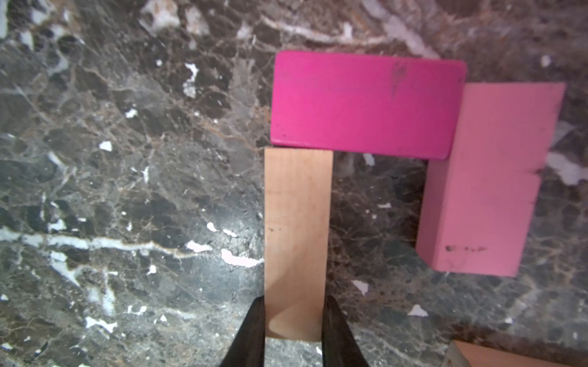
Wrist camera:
1. Along the gripper's forward direction, how far do the fingertips have left to the magenta block at (366, 105)? Give it in m.
Roughly 0.010 m
2. depth of the tan block at (297, 222)
Give it in m.
Roughly 0.077 m
3. How far do the arm's fingertips sit from the pink block at (490, 181)? Give it in m.
Roughly 0.088 m
4. If I wanted my jaws lined up with the magenta block at (366, 105), how far would I slide sideways? Give it in m.
Right: 0.024 m
